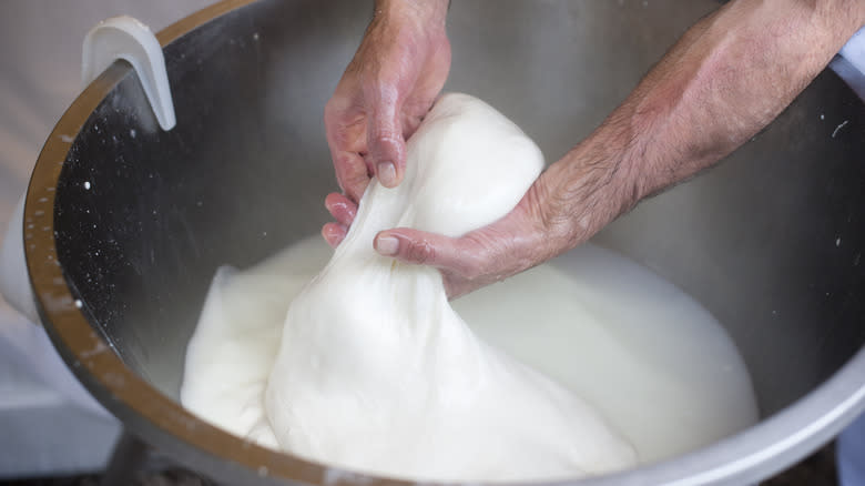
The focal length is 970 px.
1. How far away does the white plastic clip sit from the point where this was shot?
738 millimetres
